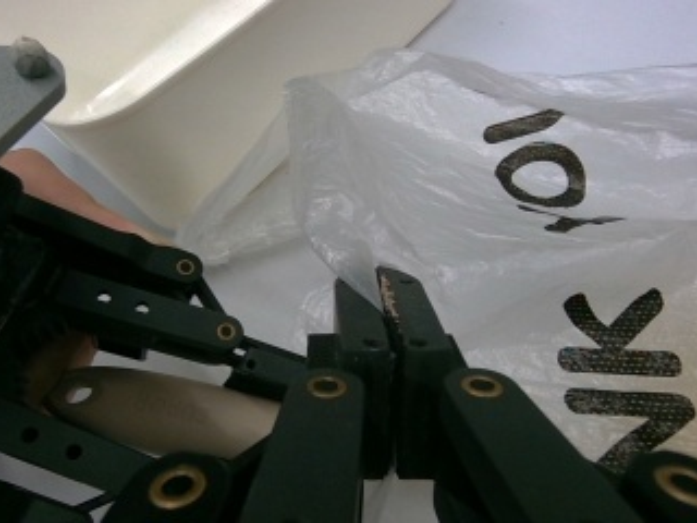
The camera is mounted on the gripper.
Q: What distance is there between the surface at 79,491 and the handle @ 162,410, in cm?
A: It's about 11.0 cm.
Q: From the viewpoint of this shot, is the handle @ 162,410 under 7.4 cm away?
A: No
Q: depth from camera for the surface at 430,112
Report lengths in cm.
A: The camera is 26.2 cm from the surface at 430,112.
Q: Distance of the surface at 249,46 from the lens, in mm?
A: Its depth is about 203 mm.
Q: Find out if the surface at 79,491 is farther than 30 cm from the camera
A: No
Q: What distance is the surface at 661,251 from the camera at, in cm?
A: Roughly 20.6 cm.
